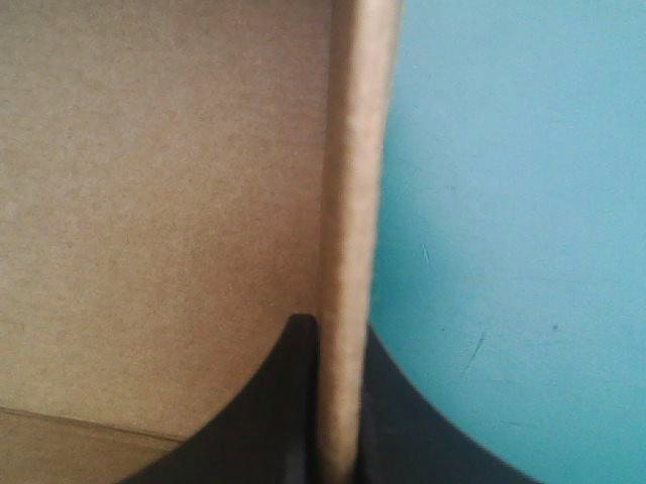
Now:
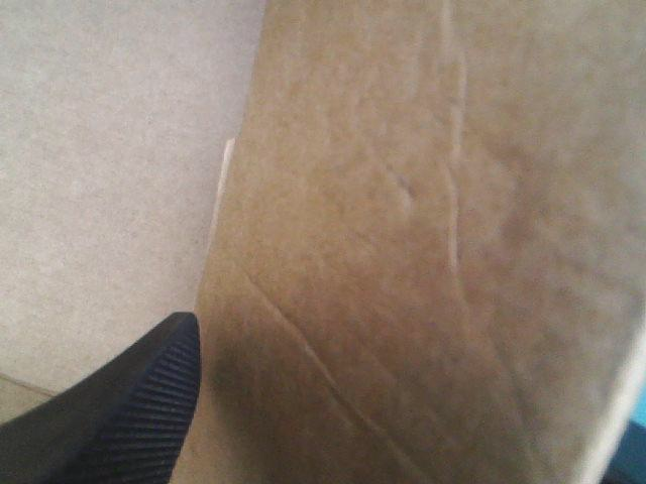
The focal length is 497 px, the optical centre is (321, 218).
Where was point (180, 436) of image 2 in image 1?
on the gripper
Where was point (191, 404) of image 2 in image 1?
on the gripper
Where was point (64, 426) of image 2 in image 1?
on the gripper
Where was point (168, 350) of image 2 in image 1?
on the gripper
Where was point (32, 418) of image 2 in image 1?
on the gripper
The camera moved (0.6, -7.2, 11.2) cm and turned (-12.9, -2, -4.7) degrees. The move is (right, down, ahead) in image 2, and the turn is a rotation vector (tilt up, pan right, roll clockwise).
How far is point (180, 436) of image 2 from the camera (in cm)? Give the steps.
In image 1: it moves with the camera, so can't triangulate
Depth ≈ 10.9 cm
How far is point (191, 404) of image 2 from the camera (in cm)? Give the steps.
In image 1: it moves with the camera, so can't triangulate
Depth ≈ 11.5 cm
